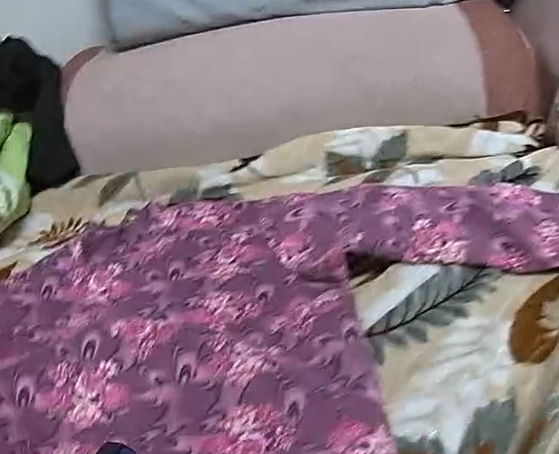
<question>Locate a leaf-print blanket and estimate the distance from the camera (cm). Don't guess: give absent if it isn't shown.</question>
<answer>(546, 406), 29 cm</answer>
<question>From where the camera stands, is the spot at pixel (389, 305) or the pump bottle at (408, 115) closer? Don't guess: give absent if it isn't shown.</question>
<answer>absent</answer>
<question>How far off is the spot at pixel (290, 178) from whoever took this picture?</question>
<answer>69 cm</answer>
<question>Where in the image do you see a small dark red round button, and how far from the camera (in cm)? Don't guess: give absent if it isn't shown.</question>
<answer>absent</answer>
